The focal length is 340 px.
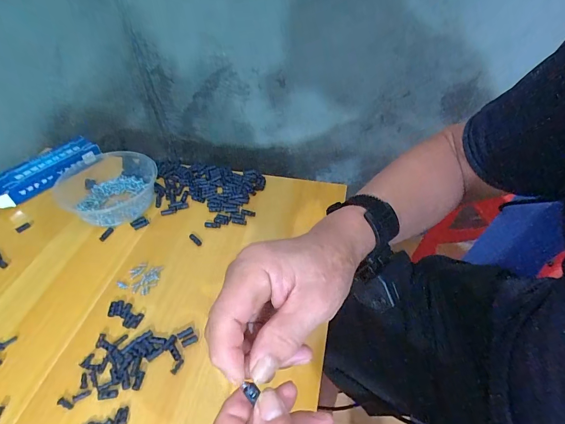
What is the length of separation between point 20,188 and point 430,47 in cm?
81.2

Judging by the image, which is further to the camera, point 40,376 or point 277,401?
point 40,376

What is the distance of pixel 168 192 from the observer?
22.62 inches

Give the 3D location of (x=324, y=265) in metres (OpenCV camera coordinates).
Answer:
(0.028, 0.036, 0.225)

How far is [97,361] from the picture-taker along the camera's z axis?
0.386 meters

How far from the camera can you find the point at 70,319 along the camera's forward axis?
1.399 ft

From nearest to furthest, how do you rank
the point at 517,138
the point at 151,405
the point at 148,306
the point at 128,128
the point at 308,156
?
the point at 517,138 → the point at 151,405 → the point at 148,306 → the point at 128,128 → the point at 308,156

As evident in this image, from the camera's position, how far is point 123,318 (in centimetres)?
41.9

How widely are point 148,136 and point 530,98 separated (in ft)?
2.843

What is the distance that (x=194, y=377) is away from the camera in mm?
372

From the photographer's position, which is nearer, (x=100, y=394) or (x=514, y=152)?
(x=514, y=152)

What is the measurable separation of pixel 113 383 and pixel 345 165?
0.824 metres

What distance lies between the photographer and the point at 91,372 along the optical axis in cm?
37.8

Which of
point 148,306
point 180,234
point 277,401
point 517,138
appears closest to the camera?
point 277,401

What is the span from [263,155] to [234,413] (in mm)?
866

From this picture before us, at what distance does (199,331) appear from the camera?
406 millimetres

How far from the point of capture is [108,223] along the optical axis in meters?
0.513

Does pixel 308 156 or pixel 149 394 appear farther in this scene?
pixel 308 156

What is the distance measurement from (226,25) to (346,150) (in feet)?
1.584

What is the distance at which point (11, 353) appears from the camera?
39.8cm

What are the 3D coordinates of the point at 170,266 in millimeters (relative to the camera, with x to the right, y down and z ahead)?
(-153, 75, 473)

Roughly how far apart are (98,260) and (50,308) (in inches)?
3.09

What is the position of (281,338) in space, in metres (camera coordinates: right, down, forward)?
(0.000, 0.077, 0.205)
